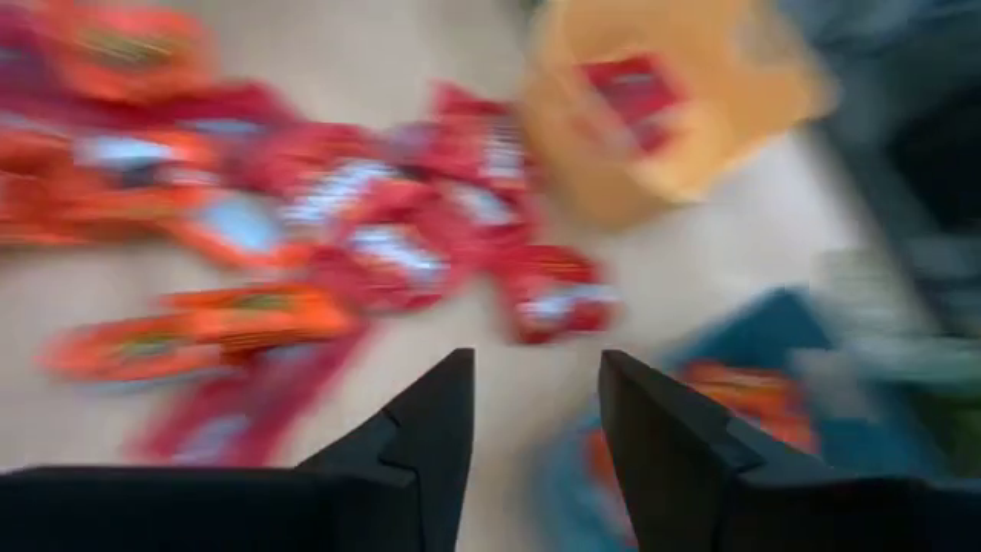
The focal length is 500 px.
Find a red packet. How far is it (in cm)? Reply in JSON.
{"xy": [560, 301], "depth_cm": 29.6}
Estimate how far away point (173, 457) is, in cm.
21.2
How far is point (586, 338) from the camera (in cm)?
31.2
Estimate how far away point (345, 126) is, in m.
0.290
